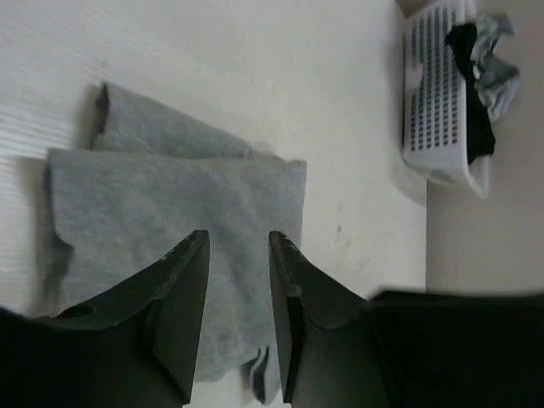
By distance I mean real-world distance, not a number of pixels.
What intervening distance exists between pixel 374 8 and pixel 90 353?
66.7 cm

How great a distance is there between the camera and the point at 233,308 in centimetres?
31.5

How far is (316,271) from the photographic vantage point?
0.337 feet

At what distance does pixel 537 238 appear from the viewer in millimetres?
731

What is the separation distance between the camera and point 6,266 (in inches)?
7.43

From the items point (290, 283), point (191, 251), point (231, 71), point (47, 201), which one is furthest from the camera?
point (231, 71)

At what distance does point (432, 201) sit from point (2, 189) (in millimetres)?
811

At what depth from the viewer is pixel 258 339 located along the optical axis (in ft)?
1.071

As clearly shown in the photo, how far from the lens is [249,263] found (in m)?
0.323

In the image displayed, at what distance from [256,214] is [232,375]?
0.136 meters

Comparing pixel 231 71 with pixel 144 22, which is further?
pixel 231 71

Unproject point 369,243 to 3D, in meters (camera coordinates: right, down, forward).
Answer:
(0.137, 0.055, 0.558)

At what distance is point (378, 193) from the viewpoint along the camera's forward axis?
59.1cm

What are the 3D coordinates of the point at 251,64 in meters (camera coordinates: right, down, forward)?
(-0.019, -0.128, 0.351)

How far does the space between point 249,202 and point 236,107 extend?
0.281 feet

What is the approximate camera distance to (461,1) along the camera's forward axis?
0.632 metres

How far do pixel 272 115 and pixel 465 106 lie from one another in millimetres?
377

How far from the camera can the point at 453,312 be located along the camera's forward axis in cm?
3.5

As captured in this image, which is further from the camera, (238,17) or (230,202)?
(238,17)

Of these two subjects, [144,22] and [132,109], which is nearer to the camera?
[132,109]

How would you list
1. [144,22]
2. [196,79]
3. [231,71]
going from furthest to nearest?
1. [231,71]
2. [196,79]
3. [144,22]

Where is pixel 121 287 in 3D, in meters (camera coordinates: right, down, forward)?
(-0.036, 0.020, 0.090)

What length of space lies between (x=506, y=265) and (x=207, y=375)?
2.194ft
